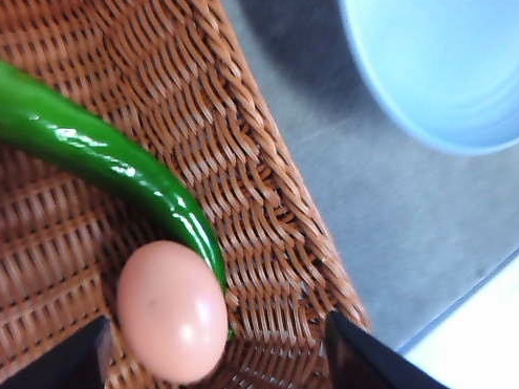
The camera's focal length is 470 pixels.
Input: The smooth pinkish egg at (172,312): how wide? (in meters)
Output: Approximately 0.043 meters
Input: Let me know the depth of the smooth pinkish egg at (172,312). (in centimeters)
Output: Approximately 18.4 centimeters
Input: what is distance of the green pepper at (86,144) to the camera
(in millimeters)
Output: Approximately 192 millimeters
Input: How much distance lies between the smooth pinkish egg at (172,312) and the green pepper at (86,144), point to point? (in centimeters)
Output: Approximately 7.6 centimeters
